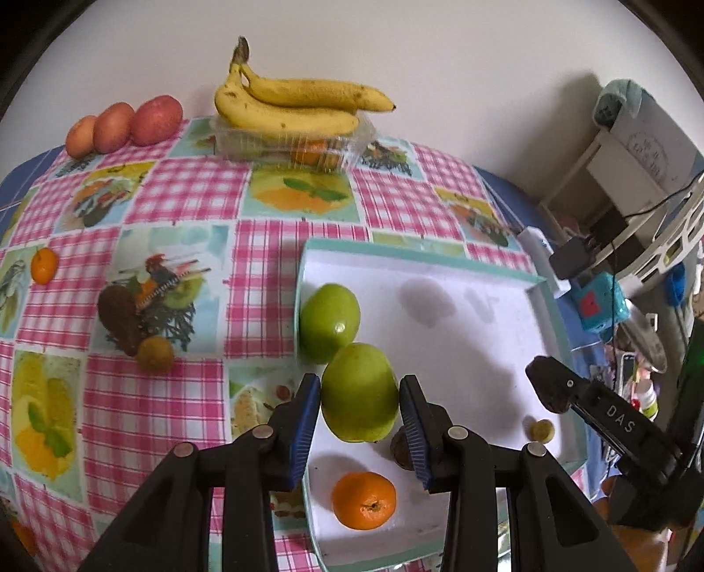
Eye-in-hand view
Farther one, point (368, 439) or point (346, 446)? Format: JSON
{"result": "point (346, 446)"}
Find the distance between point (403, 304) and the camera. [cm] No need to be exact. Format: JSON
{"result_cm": 23}
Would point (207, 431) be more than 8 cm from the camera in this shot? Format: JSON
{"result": true}
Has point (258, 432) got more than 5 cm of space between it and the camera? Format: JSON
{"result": true}
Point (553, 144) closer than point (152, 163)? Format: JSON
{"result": false}
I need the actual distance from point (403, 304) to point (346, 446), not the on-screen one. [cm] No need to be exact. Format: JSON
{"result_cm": 12}
